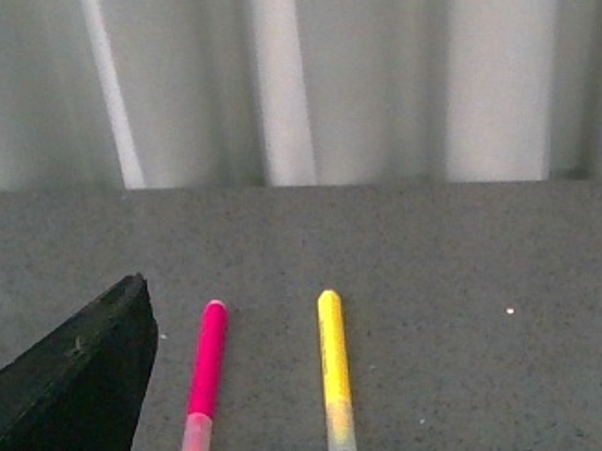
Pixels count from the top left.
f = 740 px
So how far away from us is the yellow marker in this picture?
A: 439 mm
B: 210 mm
A
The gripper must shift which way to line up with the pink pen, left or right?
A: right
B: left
B
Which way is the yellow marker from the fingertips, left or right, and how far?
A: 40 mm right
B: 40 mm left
B
